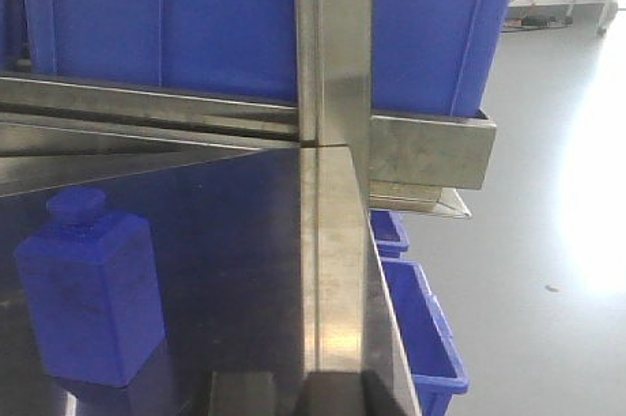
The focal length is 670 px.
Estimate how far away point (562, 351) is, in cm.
153.0
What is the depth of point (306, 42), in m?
0.570
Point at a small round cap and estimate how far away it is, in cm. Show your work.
Pixel: (79, 205)
Endpoints: (46, 205), (105, 205)
Apparent size = 105 - 46 = 59 px
Physical size ≈ 2.5 cm
Depth = focal length · physical size / apparent size = 670 · 2.5 / 59 = 28.4 cm
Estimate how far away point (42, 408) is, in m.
0.313
